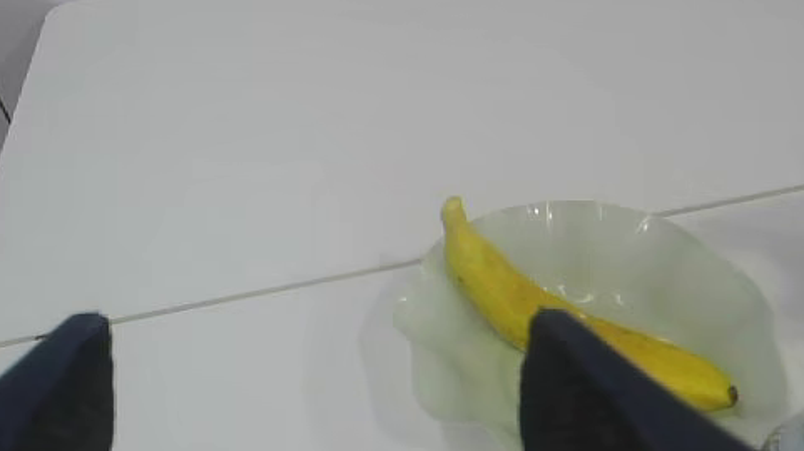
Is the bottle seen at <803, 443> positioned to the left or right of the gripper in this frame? Right
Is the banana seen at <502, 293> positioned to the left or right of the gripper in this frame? Right
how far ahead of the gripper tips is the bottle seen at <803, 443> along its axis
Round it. About 0.16 m
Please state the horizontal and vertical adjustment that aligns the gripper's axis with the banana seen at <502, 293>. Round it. Right: 0.13 m; down: 0.21 m
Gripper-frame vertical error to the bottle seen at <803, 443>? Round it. Down: 0.15 m
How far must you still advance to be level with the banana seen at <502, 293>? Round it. About 0.37 m
